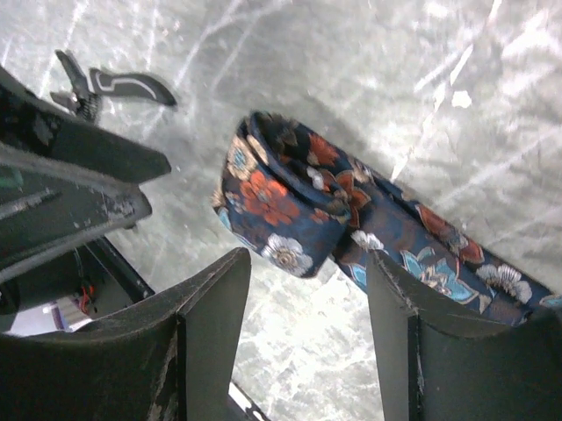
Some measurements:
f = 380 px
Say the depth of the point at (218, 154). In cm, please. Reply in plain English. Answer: The depth of the point at (218, 154) is 27.3 centimeters.
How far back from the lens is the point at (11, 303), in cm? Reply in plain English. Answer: From the viewpoint of this photo, the point at (11, 303) is 33.7 centimeters away.
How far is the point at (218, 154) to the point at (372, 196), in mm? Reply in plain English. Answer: The distance from the point at (218, 154) to the point at (372, 196) is 126 millimeters.
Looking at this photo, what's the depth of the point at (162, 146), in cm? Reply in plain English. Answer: The camera is separated from the point at (162, 146) by 30.9 centimeters.
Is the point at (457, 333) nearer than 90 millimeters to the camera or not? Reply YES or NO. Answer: YES
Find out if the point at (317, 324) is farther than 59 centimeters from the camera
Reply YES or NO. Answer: NO
